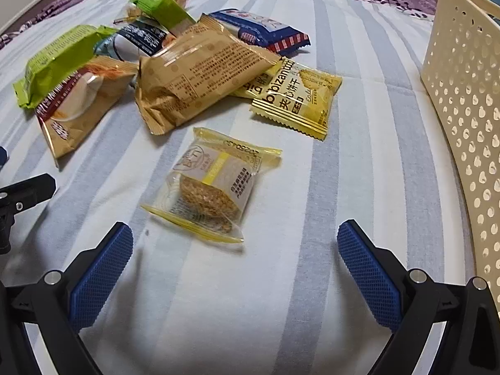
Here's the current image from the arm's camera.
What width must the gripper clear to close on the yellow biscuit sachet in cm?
About 4.7 centimetres.
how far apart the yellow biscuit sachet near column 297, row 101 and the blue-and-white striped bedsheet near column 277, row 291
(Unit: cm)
About 11.9 centimetres.
